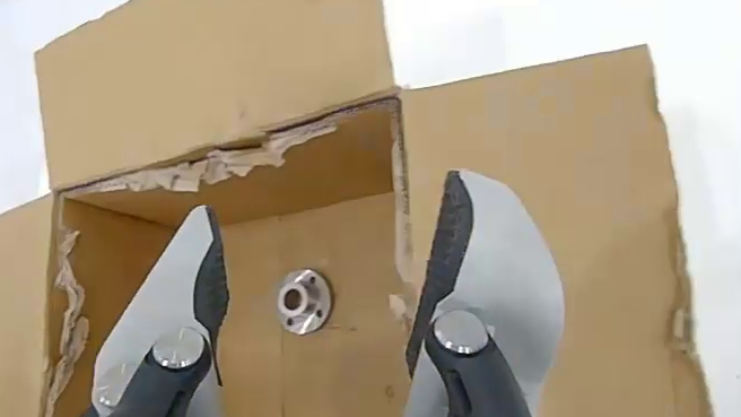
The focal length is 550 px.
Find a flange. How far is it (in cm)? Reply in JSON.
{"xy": [301, 297], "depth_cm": 47.6}
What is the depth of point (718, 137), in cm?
35.1
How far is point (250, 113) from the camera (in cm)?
34.3
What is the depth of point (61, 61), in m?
0.426
